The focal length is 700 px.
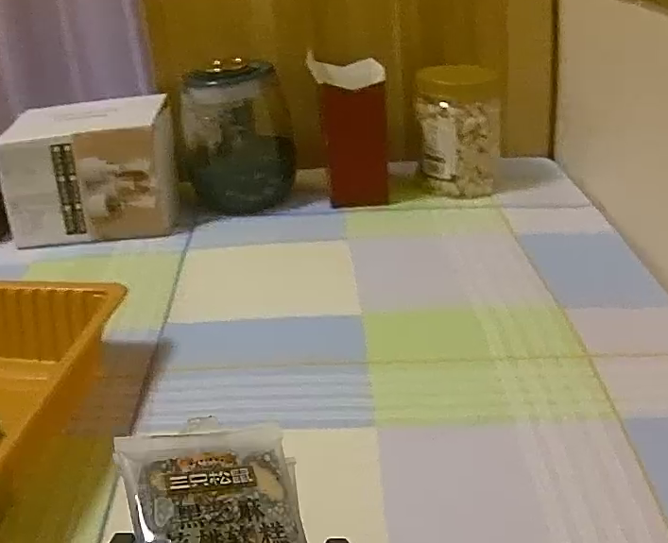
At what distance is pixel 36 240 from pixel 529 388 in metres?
0.562

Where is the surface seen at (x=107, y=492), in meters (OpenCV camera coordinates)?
(-0.146, 0.142, 0.426)

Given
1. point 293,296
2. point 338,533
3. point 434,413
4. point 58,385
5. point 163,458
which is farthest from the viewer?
point 293,296

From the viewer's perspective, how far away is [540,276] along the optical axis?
2.135 feet

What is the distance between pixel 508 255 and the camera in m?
0.690

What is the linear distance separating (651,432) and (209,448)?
0.400 m

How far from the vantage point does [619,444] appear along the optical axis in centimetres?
44.3

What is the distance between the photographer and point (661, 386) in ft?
1.626

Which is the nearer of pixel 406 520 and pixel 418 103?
pixel 406 520

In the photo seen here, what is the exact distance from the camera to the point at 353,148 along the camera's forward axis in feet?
2.515

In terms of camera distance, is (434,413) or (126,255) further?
(126,255)

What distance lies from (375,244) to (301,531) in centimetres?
59.5

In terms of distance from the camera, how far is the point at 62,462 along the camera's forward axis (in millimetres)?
452

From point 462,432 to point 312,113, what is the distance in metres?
0.530

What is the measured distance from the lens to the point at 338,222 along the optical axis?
0.772m

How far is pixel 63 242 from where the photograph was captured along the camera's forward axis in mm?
765

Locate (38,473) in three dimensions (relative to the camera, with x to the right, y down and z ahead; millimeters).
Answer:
(-202, 136, 441)

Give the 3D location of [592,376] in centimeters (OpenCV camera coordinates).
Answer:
(20.0, 7.3, 51.3)

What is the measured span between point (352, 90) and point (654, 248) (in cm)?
34.5

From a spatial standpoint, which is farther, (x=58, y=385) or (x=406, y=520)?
(x=58, y=385)

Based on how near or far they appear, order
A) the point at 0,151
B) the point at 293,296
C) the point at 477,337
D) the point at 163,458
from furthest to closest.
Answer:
the point at 0,151 → the point at 293,296 → the point at 477,337 → the point at 163,458

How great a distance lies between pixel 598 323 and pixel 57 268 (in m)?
0.543

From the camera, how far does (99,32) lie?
63.13 inches
